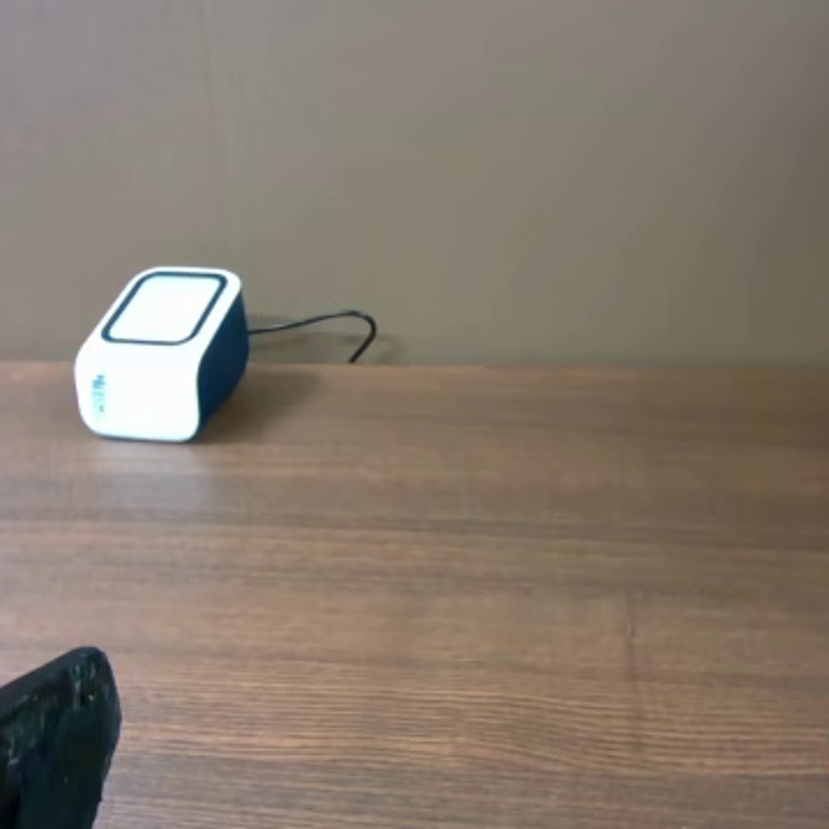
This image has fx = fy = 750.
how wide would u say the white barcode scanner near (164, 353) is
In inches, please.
About 4.4 inches across.
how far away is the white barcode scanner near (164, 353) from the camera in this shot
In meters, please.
0.497 meters.
